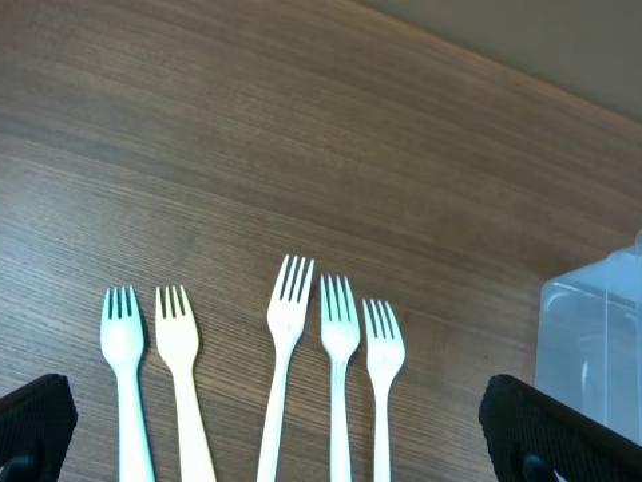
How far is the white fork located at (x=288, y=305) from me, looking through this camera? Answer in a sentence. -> It's 30.5 centimetres away.
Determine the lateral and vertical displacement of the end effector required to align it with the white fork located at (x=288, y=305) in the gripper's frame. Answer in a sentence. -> Go 0.5 centimetres to the right and 10.2 centimetres down.
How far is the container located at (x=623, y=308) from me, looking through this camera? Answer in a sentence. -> It's 27.1 centimetres away.
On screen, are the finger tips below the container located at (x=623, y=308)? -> Yes.
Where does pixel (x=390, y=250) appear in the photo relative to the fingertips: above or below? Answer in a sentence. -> In the photo, pixel (x=390, y=250) is above the fingertips.
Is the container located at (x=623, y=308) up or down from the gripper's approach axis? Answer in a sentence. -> In the gripper frame, the vertical direction toward the container located at (x=623, y=308) is down.
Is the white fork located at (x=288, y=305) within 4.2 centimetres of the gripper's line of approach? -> no
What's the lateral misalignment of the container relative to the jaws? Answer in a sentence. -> It's 21.7 centimetres to the right.
